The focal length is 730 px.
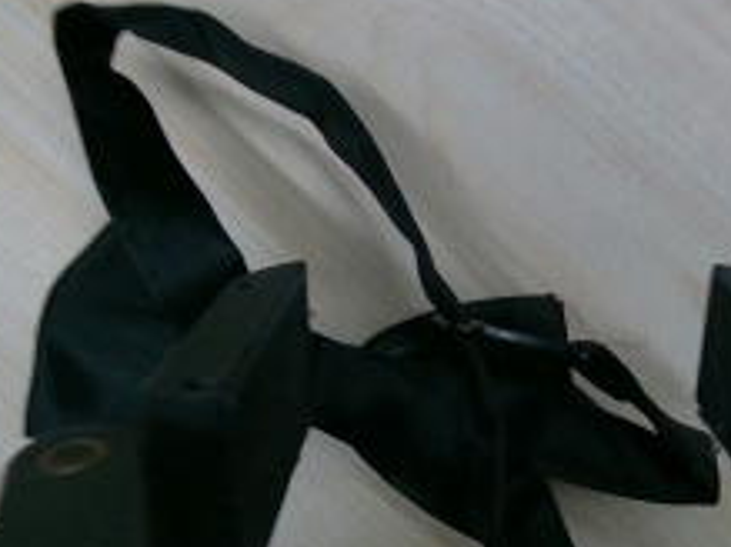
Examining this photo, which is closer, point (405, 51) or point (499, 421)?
point (499, 421)

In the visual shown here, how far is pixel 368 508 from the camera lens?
0.485 ft

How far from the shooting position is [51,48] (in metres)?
0.16

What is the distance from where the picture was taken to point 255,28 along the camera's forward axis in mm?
152

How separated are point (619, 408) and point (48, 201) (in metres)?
0.12

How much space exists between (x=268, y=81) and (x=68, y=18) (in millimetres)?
41

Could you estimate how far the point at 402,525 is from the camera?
0.483ft

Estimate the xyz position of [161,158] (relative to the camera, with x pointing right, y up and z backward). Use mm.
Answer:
(-39, 23, -147)

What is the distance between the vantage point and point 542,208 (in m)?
0.15

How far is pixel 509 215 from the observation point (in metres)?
0.15

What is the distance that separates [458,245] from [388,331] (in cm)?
2.3

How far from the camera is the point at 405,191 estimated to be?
0.15 meters

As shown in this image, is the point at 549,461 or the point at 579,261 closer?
the point at 549,461

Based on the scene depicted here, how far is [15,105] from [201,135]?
0.04 meters

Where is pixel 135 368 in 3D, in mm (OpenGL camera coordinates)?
(-40, -17, -132)

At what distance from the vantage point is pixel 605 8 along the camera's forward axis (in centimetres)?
14.6

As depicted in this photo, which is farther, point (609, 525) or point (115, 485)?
point (609, 525)

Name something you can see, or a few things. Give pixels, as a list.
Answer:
- bow tie [472,405]
